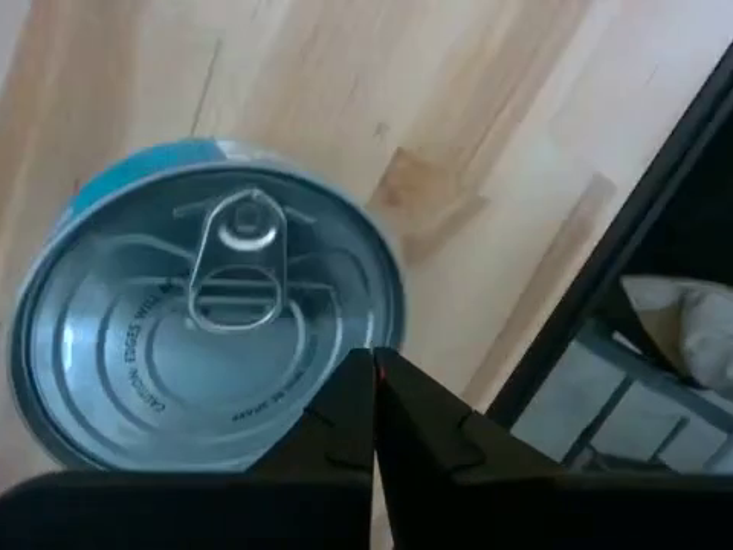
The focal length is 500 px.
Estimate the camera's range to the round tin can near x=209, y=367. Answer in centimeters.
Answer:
about 10.7 centimeters
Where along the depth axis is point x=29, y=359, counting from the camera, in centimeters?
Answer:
about 8.8 centimeters
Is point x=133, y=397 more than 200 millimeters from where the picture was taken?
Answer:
no
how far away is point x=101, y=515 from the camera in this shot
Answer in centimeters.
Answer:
about 3.4 centimeters
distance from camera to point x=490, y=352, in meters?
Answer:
about 0.194 meters
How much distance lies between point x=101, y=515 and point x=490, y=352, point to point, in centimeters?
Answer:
about 17.4 centimeters
